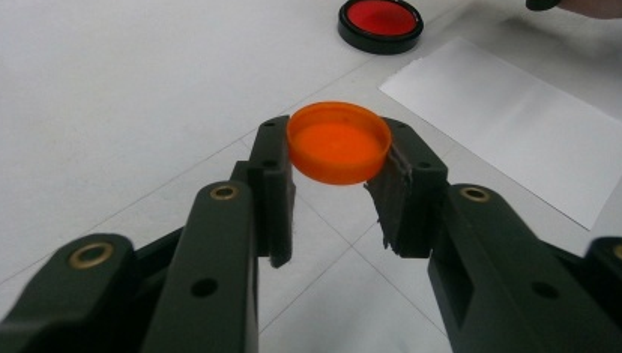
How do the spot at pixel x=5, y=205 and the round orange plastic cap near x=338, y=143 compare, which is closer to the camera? round orange plastic cap near x=338, y=143
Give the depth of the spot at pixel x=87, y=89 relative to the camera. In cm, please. 21.2
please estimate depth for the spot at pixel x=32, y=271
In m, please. 0.145
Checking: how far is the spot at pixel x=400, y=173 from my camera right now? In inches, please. 3.6
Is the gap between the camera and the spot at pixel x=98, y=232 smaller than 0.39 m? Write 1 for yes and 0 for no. 1
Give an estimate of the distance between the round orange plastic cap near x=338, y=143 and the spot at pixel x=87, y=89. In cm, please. 19.4
